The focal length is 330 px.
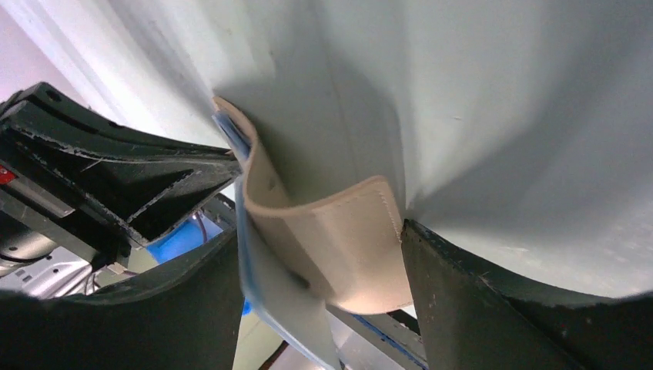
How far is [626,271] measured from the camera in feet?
0.291

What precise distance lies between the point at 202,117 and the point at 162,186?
0.058 meters

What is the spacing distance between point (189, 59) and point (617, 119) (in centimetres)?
18.8

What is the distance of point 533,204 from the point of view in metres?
0.094

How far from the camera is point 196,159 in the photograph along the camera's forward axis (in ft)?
0.673

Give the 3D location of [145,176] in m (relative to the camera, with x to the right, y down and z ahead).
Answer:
(-0.111, -0.006, 0.198)

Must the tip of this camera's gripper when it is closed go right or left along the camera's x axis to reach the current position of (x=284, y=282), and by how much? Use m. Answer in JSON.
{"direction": "left", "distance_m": 0.018}

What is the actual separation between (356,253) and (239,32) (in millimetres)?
101

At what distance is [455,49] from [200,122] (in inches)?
8.19

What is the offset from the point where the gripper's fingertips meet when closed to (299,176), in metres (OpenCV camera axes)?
(-0.017, -0.023, 0.042)

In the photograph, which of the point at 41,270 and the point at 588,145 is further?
the point at 41,270

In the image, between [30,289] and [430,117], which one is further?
[30,289]

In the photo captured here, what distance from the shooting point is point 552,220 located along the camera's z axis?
9.4cm

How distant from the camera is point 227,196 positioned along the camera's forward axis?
36.1 cm

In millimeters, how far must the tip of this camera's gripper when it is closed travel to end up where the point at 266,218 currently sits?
32

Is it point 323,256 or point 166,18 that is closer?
point 323,256

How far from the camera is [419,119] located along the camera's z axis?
3.99 inches

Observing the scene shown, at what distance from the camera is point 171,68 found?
0.696 feet

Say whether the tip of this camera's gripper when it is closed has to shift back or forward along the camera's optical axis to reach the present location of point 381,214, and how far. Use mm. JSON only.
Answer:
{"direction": "back", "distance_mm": 28}

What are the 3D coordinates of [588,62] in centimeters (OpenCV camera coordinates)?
(5.0, -2.4, 6.3)

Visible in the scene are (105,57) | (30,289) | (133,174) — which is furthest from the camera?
(30,289)

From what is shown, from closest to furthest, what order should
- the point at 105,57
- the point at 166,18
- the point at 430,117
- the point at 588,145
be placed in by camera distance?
the point at 588,145 → the point at 430,117 → the point at 166,18 → the point at 105,57

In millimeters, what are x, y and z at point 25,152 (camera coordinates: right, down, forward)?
(-146, -16, 157)

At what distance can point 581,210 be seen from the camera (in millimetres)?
85

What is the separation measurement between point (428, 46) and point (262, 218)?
83mm

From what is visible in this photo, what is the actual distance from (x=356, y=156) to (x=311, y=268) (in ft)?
0.169

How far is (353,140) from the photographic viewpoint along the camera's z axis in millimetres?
132
